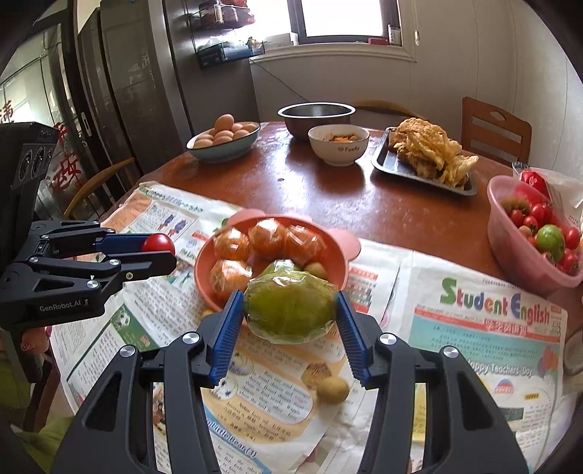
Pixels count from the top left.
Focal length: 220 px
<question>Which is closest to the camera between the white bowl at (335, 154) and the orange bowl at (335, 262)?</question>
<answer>The orange bowl is closest.</answer>
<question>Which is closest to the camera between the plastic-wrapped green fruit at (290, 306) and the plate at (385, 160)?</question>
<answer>The plastic-wrapped green fruit is closest.</answer>
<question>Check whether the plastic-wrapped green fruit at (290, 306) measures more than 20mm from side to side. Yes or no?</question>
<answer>yes</answer>
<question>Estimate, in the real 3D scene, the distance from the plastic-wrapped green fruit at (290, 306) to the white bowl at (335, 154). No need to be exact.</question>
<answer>Somewhere around 32cm.</answer>
